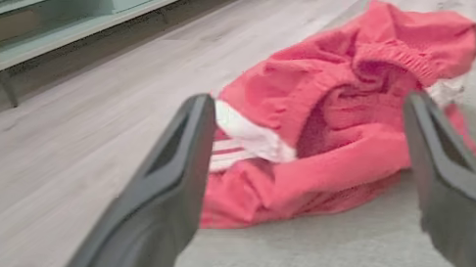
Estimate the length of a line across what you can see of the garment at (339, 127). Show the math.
True span ≈ 12.2 cm
Edges: (296, 45), (376, 195)
Span in pixels = sqrt((376 - 296)^2 + (195 - 45)^2) = 170 px
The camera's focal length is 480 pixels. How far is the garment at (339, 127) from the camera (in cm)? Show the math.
Distance from the camera = focal length * true span / span in pixels = 480 * 12.2 / 170 = 34.4 cm
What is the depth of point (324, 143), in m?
0.341
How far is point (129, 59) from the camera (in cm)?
196.9
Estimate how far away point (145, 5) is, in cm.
210.3
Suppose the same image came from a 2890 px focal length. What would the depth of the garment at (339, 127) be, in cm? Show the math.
Distance from the camera = focal length * true span / span in pixels = 2890 * 12.2 / 170 = 207.4 cm
